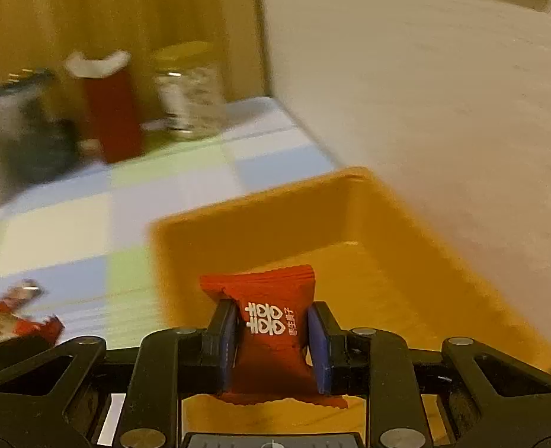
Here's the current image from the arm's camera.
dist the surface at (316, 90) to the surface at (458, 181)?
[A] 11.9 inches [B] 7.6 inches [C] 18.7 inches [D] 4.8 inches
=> [A]
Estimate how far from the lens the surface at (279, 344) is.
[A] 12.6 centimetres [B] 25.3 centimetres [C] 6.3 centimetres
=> [A]
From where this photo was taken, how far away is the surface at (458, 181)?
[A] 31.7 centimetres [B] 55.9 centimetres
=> [A]
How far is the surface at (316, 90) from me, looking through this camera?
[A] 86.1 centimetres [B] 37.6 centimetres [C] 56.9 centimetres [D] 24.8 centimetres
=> [C]
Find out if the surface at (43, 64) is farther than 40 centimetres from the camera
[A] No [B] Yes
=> [B]
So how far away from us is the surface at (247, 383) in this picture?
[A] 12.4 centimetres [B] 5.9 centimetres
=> [A]
